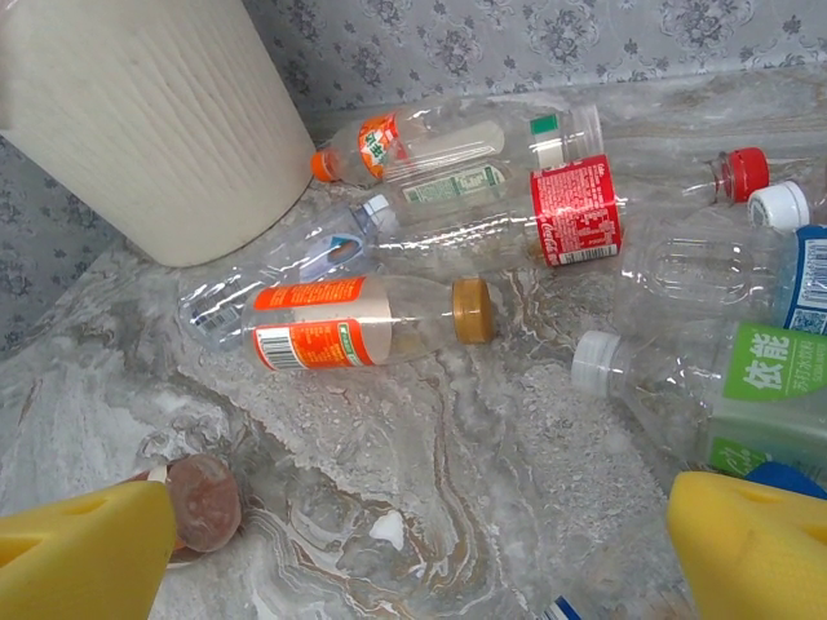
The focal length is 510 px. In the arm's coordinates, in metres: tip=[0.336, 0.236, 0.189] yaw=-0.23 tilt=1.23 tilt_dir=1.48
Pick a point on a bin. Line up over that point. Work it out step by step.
Bin: pixel (142, 116)
Where the gripper would land: below the image
Error right in the image ≈ -0.221 m
Error up in the image ≈ 0.331 m
Image right, in the arm's axes = (cos(yaw), sin(yaw)) = (cos(-0.23), sin(-0.23)) = (0.974, -0.228)
Image up, in the arm's axes = (-sin(yaw), cos(yaw)) = (0.228, 0.974)
Move = error right × image right + error up × image up = -0.221 × (0.974, -0.228) + 0.331 × (0.228, 0.974) = (-0.140, 0.373) m
Target = tip + move = (0.336, 0.236) + (-0.140, 0.373) = (0.196, 0.609) m
Distance to move = √((-0.140)² + 0.373²) = 0.398 m
Already lined up (within 0.02 m)? 0.398 ≥ 0.02, so no
